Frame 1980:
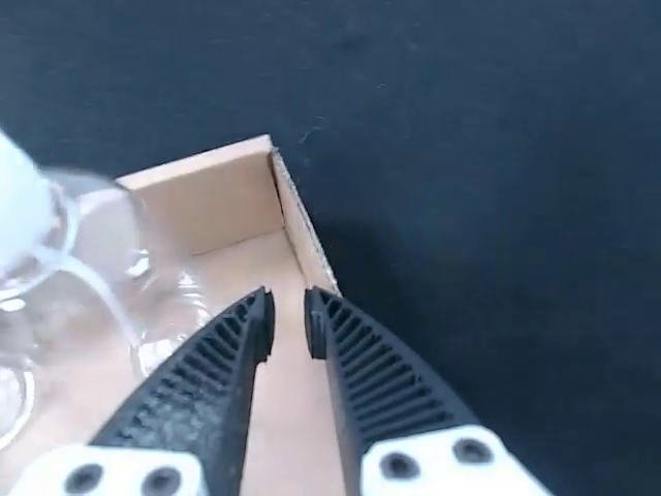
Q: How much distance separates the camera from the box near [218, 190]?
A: 154mm
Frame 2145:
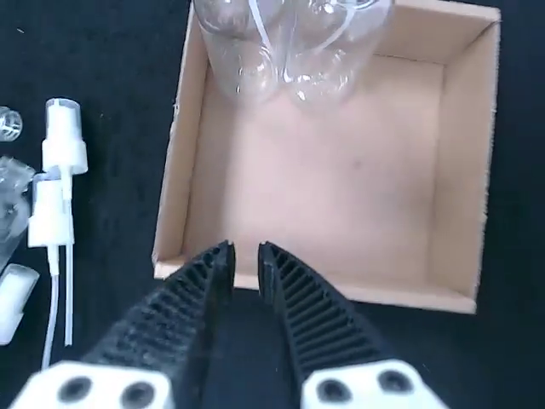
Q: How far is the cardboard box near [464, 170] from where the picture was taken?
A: 213mm
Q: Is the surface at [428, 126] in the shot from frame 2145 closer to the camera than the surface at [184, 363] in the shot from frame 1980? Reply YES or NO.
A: NO
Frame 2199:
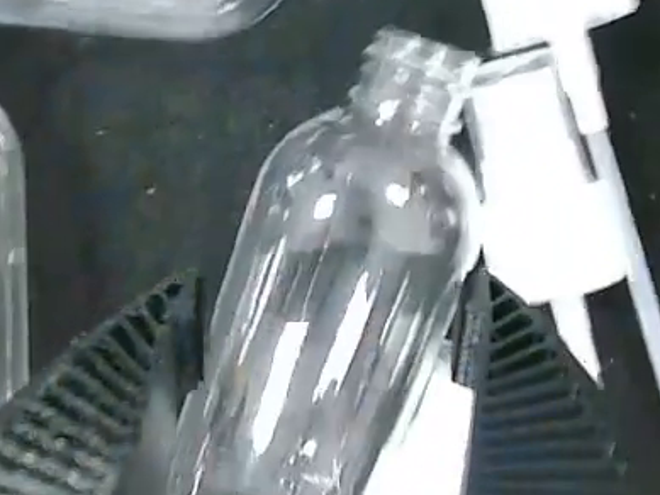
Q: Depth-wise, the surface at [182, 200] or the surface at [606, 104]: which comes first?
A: the surface at [606, 104]
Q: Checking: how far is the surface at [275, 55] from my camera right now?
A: 155mm
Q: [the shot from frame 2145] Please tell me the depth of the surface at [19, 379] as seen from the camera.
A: 231mm
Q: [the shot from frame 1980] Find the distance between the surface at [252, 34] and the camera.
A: 226mm
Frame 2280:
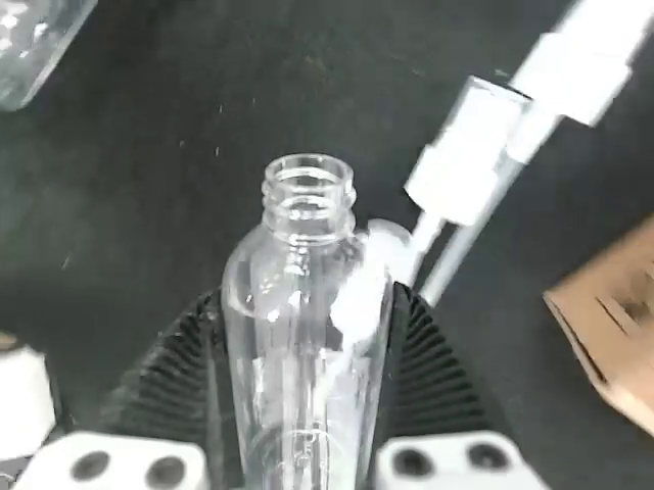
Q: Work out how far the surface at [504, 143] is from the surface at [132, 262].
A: 150mm
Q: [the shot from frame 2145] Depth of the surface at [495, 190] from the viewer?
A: 242mm
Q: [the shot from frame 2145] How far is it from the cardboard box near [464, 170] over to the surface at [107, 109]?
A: 208mm
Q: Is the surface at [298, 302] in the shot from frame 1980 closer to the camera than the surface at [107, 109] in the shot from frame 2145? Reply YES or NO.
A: YES
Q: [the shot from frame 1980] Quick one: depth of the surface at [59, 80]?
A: 223mm
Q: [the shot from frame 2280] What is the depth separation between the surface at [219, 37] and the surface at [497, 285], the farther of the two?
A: 48mm
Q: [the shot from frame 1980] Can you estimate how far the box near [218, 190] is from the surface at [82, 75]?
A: 123mm
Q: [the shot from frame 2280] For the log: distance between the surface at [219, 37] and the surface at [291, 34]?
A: 23mm
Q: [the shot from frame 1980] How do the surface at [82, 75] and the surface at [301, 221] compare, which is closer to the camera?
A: the surface at [301, 221]
